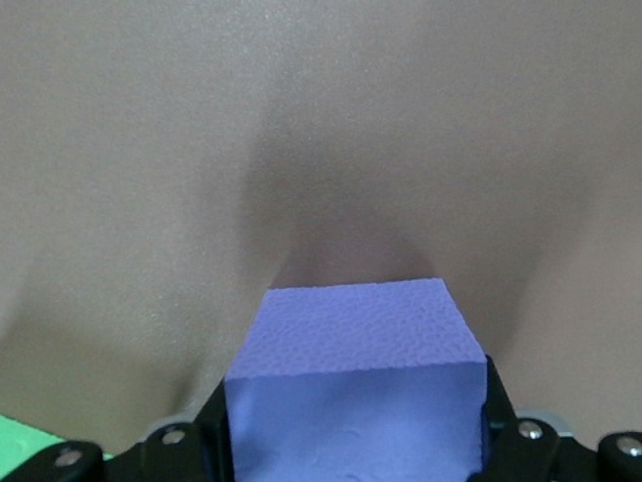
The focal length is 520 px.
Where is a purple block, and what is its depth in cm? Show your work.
Location: (355, 384)
Edges: (227, 394), (484, 394)
Size in the image = 484 - 227 = 257 px
Physical size ≈ 5.7 cm
Distance from the camera = focal length * physical size / size in the image = 520 * 5.7 / 257 = 11.5 cm
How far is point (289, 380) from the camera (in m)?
0.113
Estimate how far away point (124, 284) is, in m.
0.168
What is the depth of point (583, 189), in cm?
18.0
